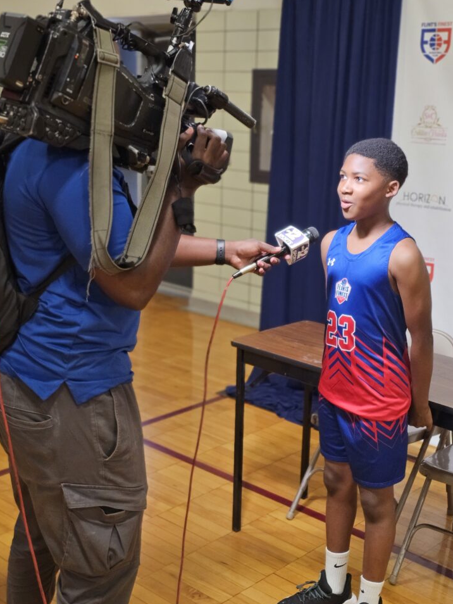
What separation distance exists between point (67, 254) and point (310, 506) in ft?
7.00

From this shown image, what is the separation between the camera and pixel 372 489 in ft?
7.65

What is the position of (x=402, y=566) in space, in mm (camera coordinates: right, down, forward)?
(681, 1025, 2889)

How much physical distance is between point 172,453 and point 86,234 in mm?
2525

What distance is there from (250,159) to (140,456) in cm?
444

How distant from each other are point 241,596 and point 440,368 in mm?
1128

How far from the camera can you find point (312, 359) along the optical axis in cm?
285

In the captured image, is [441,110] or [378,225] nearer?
[378,225]

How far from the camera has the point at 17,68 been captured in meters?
1.38

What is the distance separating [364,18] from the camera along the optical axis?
169 inches

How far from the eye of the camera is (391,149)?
2.30 metres

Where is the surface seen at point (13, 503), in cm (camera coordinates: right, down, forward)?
(-94, 88, 328)

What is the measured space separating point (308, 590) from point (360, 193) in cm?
137

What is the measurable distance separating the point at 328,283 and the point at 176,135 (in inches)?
41.0

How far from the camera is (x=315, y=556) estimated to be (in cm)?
294

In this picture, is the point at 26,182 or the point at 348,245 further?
the point at 348,245

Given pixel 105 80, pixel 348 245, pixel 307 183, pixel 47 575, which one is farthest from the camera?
pixel 307 183

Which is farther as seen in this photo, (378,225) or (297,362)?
(297,362)

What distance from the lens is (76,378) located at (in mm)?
1629

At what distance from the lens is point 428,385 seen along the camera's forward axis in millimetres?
2329

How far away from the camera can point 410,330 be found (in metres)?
2.25

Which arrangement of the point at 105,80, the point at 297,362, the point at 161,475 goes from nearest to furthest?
1. the point at 105,80
2. the point at 297,362
3. the point at 161,475

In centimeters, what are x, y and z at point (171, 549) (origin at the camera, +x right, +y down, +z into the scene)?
(-22, 98, 296)
